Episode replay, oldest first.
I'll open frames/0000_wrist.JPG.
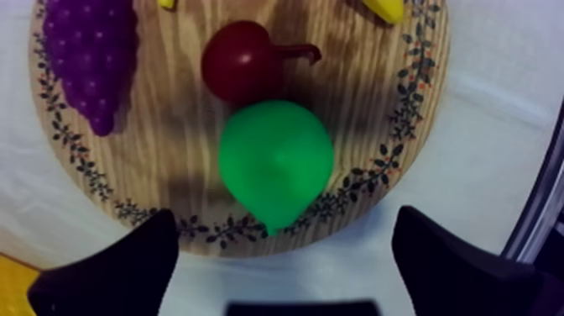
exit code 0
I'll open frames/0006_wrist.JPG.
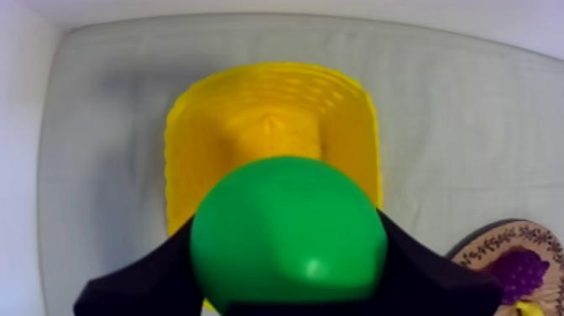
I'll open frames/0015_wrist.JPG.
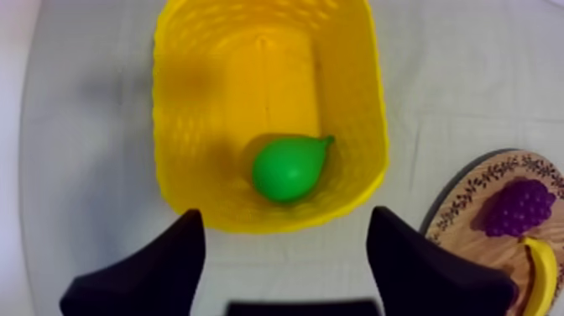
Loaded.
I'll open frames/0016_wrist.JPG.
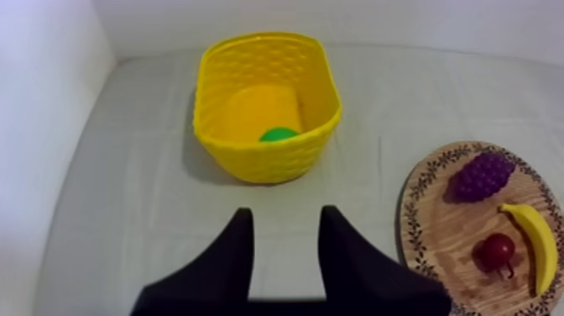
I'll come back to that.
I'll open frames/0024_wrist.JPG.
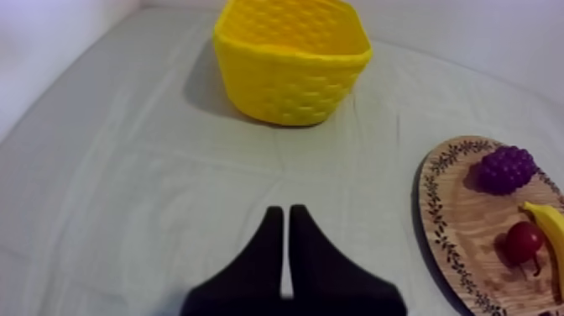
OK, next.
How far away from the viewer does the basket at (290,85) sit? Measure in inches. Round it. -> 14 inches.
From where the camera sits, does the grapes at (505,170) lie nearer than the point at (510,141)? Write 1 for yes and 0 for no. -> 1
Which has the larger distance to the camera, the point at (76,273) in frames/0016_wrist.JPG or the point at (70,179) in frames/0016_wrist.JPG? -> The point at (70,179) in frames/0016_wrist.JPG.
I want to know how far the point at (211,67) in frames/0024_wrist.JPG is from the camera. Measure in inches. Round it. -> 20 inches.
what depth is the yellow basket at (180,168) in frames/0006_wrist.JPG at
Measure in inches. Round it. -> 11 inches.
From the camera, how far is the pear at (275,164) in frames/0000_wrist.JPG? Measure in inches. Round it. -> 7 inches.
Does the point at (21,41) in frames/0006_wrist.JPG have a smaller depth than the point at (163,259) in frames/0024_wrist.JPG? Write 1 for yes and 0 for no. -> 0
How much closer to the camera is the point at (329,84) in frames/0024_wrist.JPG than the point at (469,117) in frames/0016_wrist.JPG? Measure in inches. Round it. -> 7 inches.
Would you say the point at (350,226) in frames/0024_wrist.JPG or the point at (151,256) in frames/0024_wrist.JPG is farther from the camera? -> The point at (350,226) in frames/0024_wrist.JPG.
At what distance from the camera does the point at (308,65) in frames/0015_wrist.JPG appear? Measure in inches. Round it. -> 14 inches.
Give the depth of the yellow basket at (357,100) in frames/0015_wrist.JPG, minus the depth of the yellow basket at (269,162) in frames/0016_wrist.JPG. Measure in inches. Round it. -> -4 inches.
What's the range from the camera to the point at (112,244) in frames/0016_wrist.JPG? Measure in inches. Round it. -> 17 inches.
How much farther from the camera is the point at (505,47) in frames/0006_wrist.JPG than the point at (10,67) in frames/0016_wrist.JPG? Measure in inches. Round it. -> 2 inches.
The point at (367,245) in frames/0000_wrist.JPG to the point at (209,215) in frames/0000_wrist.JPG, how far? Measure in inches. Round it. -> 5 inches.
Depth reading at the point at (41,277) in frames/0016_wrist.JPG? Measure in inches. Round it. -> 16 inches.
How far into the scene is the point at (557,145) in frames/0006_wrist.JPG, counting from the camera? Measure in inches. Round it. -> 15 inches.
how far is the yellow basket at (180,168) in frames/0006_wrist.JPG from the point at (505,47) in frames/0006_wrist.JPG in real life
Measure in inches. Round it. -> 20 inches.
